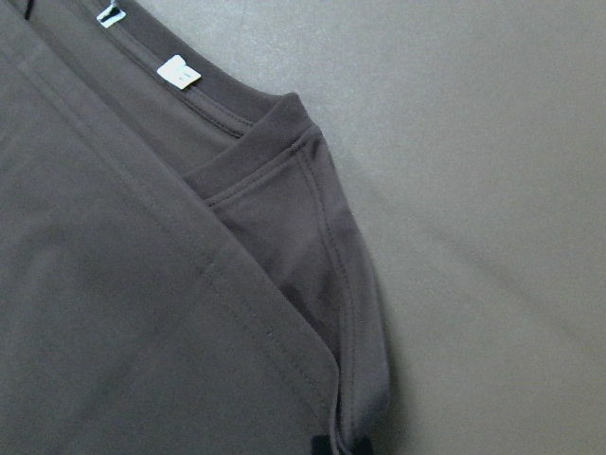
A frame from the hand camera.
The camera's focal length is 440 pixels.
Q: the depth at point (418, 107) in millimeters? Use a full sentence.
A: Relative to the camera, point (418, 107) sits at a depth of 188 mm.
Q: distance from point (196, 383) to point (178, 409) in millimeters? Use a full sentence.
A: Taking depth into account, point (196, 383) and point (178, 409) are 13 mm apart.
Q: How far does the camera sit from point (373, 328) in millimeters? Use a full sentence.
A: The distance from the camera to point (373, 328) is 169 mm.
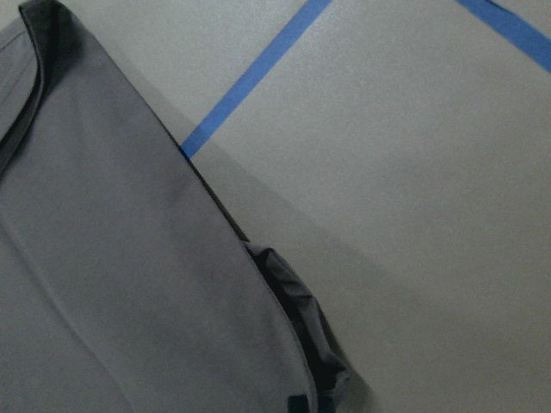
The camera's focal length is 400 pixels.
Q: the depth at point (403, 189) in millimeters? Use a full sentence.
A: Relative to the camera, point (403, 189) sits at a depth of 178 mm.
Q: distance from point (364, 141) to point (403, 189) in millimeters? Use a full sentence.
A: Taking depth into account, point (364, 141) and point (403, 189) are 29 mm apart.
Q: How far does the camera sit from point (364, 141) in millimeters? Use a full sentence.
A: The distance from the camera to point (364, 141) is 186 mm.
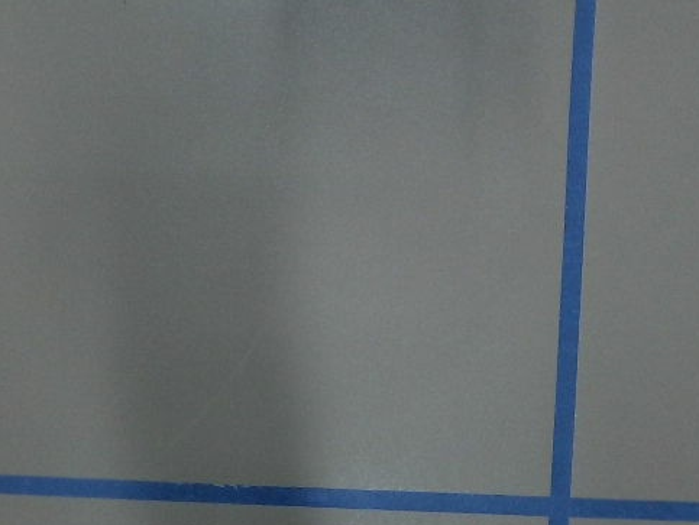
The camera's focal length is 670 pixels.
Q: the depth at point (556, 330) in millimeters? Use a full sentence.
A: Relative to the camera, point (556, 330) sits at a depth of 335 mm.
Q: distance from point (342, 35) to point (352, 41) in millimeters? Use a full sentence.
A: Taking depth into account, point (342, 35) and point (352, 41) are 6 mm apart.
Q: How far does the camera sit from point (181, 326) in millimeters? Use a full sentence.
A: The distance from the camera to point (181, 326) is 336 mm.
